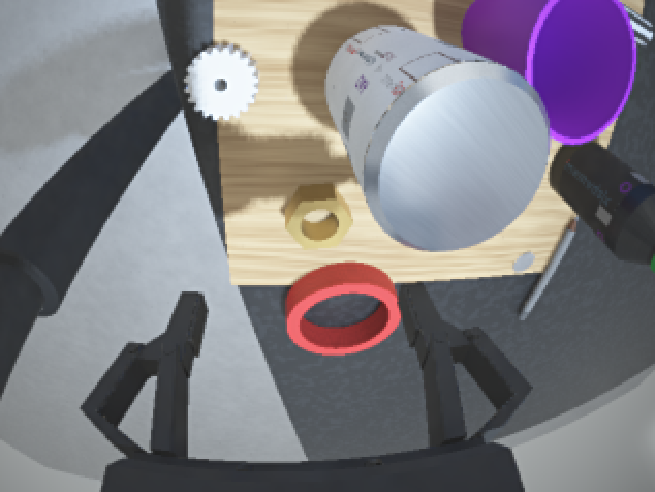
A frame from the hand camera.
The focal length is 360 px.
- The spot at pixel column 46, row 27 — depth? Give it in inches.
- Roughly 22.3in.
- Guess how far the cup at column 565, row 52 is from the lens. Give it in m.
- Roughly 0.155m.
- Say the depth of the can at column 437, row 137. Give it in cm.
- Roughly 10.1cm.
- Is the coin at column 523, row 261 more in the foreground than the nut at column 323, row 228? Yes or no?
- No.
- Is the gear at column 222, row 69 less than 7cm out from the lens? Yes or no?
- No.
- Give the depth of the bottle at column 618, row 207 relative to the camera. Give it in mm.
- Roughly 181mm.
